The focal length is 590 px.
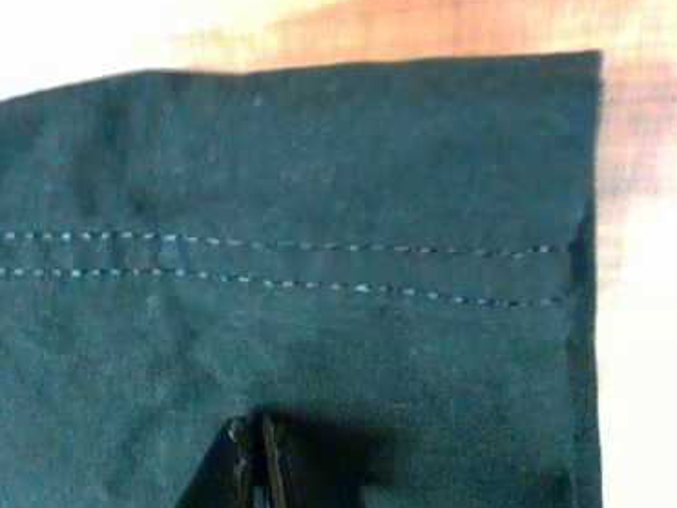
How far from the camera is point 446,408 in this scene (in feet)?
0.327

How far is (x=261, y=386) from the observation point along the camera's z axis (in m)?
0.101

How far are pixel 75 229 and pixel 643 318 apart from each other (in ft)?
0.294

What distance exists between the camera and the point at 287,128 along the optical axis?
0.089 metres

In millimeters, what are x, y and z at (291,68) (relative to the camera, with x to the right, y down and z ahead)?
(-7, -28, 88)

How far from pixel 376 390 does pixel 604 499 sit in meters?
0.040

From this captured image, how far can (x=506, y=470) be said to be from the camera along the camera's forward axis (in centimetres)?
10.2

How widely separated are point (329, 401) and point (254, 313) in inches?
0.77

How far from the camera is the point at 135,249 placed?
0.096 m

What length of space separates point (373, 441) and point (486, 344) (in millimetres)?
25

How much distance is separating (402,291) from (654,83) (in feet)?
0.150

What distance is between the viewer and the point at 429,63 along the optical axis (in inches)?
3.39

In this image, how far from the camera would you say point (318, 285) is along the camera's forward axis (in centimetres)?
9.5

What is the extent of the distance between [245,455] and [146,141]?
0.050 metres

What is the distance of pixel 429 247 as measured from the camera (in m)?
0.093

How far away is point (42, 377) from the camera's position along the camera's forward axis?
0.342ft

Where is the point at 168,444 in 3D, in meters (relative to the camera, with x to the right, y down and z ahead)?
(-0.031, 0.034, 0.105)

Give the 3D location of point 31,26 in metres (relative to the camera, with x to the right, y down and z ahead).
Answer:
(-0.050, -0.037, 0.089)
